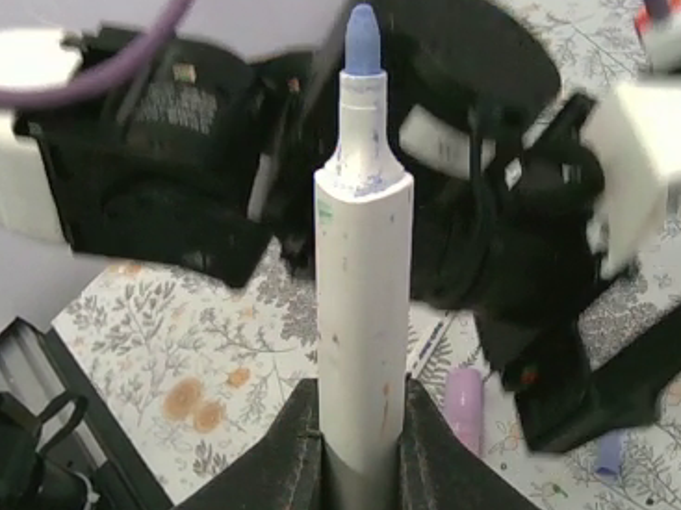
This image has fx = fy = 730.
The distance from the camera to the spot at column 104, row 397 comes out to 662 mm.
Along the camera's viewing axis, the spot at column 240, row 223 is 249 mm out.
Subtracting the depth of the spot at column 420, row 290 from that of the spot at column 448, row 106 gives -59 mm.
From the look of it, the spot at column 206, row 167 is 242 mm from the camera.
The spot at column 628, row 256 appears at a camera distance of 270 mm.
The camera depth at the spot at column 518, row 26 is 241 mm.
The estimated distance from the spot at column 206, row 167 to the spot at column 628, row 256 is 157 mm.
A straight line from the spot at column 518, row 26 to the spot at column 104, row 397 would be 541 mm long.
